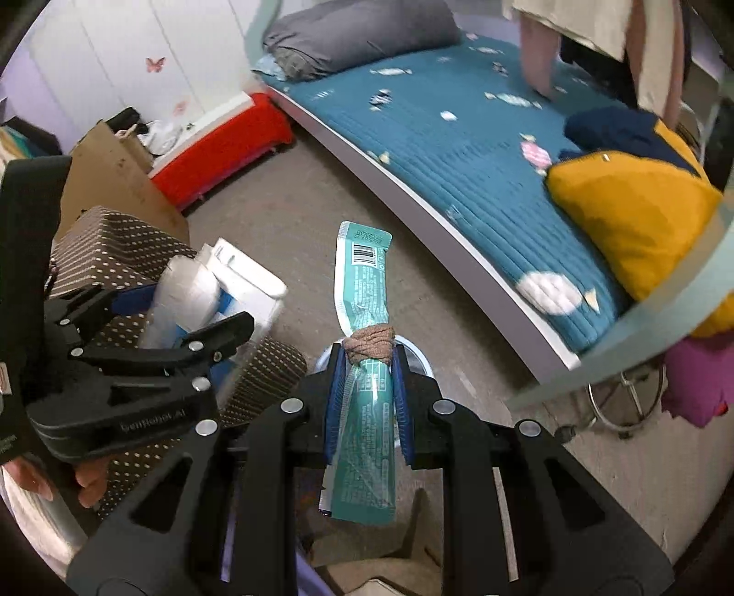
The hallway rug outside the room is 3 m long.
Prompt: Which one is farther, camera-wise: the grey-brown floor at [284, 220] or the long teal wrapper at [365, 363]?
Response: the grey-brown floor

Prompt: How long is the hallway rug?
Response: It's 3 m long.

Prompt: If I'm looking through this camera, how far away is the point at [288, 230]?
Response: around 44.0 inches

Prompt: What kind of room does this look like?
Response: It looks like a bedroom with a bare, grey-brown floor.

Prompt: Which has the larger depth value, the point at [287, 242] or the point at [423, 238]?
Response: the point at [287, 242]

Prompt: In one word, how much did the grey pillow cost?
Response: Unknown

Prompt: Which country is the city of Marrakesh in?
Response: Marrakesh is in Morocco.

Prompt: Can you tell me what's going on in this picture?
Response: Black gripper jaws hold a long teal packet with a brown band around it, in a room with a blue-covered bed and a mustard-yellow cushion or cloth.

